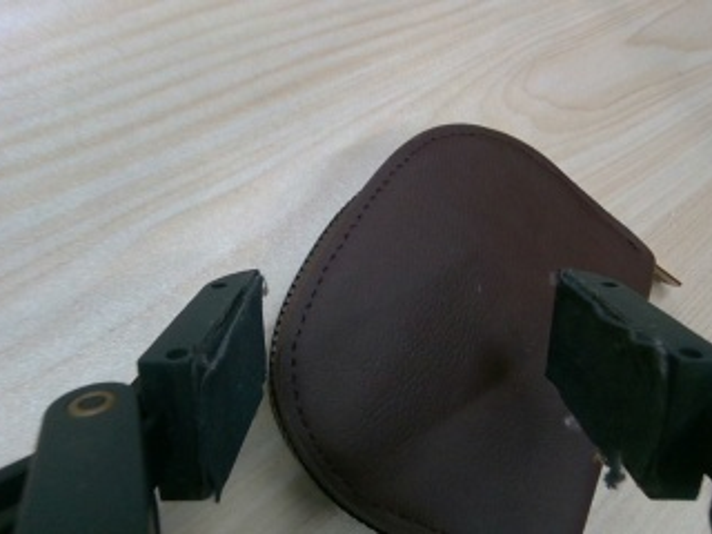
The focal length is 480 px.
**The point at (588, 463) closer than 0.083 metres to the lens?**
no

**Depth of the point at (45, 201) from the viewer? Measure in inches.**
about 4.8 inches

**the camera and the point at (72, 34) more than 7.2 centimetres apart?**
yes

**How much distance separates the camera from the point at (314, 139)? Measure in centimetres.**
about 15.0 centimetres

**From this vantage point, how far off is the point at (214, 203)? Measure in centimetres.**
about 13.4 centimetres

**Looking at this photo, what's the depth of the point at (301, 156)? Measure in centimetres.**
about 14.6 centimetres

